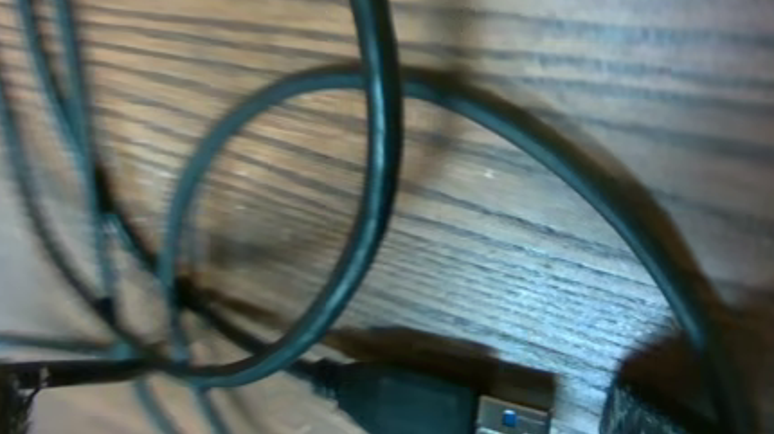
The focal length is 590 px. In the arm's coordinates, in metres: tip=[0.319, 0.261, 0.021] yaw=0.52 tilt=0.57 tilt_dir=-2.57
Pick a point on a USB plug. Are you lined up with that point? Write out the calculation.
USB plug: pixel (470, 418)
Going straight down, the gripper lands at: (401, 308)
Error right in the picture ≈ 0.018 m
Error up in the picture ≈ -0.014 m
Picture right, in the arm's axes = (cos(yaw), sin(yaw)) = (cos(0.52), sin(0.52)) = (0.868, 0.497)
Picture up, in the arm's axes = (-sin(yaw), cos(yaw)) = (-0.497, 0.868)
Move = error right × picture right + error up × picture up = 0.018 × (0.868, 0.497) + (-0.014) × (-0.497, 0.868) = (0.023, -0.003) m
Target = tip + move = (0.319, 0.261) + (0.023, -0.003) = (0.342, 0.258) m
Length of the move = √(0.023² + (-0.003)²) = 0.023 m
Lined up (within 0.02 m)? 0.023 ≥ 0.02, so no
